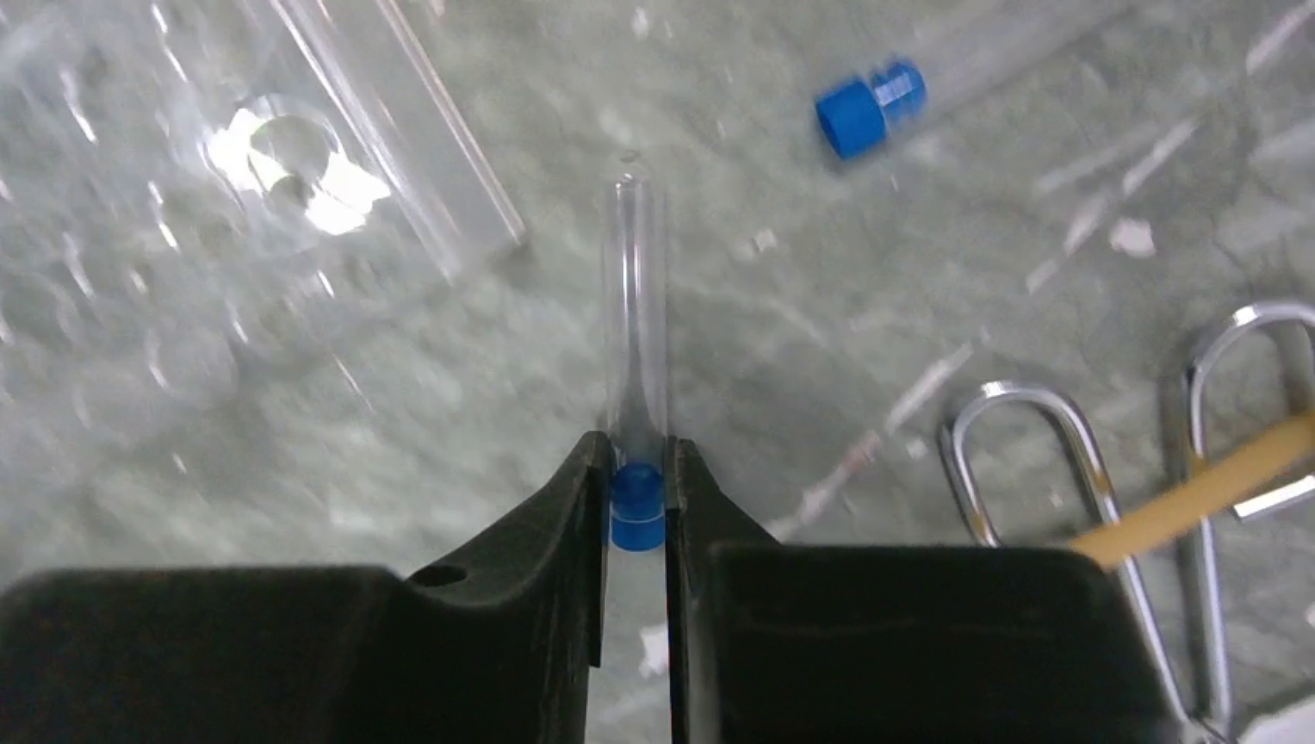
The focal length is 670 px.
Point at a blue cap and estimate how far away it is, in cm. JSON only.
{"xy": [869, 109], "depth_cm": 11.8}
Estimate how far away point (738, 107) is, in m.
0.13
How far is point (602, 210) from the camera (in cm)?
13.5
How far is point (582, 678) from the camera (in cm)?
9.3
